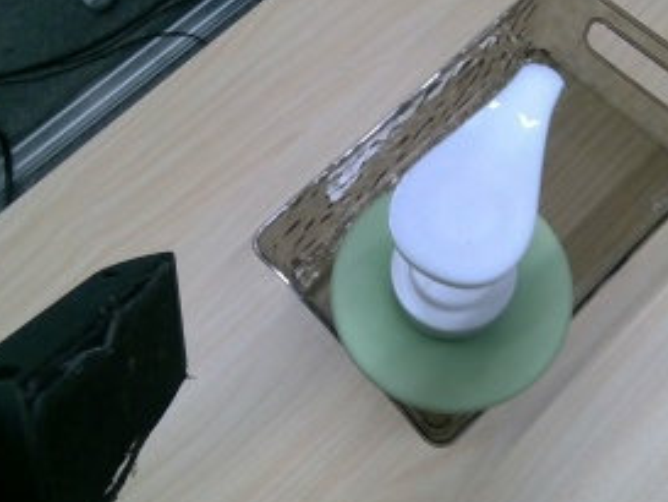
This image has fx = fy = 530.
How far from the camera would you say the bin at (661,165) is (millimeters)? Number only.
349
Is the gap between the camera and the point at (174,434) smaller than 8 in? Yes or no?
no
